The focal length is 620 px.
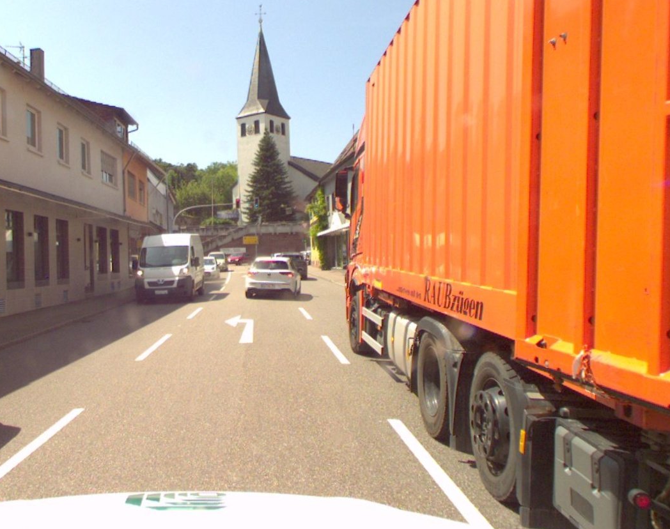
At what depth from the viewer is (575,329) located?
9.24 ft

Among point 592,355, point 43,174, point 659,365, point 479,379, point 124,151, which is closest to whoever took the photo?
point 659,365

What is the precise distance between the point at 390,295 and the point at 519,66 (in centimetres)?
471

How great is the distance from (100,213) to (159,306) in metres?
3.94

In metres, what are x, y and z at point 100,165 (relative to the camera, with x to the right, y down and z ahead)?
(-9.61, -4.04, 23.85)

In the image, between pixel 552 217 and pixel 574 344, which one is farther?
pixel 552 217

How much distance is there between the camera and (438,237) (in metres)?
5.48

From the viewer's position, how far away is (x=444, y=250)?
17.2 ft

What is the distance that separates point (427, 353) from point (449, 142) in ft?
6.62

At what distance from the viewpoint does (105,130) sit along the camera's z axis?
23.4m

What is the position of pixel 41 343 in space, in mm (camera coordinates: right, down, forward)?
(-5748, 1560, 11209)

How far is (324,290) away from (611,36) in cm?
2465

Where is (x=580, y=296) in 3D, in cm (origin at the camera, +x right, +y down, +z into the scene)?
(91, 12, 281)

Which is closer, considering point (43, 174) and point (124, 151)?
point (43, 174)

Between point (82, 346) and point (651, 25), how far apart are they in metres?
10.3

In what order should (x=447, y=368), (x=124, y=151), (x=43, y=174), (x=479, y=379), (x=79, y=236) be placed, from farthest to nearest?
1. (x=124, y=151)
2. (x=79, y=236)
3. (x=43, y=174)
4. (x=447, y=368)
5. (x=479, y=379)

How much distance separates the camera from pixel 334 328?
43.7 feet

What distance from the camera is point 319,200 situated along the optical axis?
158 ft

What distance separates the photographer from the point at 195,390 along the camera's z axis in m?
6.97

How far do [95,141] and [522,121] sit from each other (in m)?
23.2

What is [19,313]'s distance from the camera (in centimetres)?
1560

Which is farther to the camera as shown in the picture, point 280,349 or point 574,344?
point 280,349

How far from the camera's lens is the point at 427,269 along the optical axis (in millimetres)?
5801
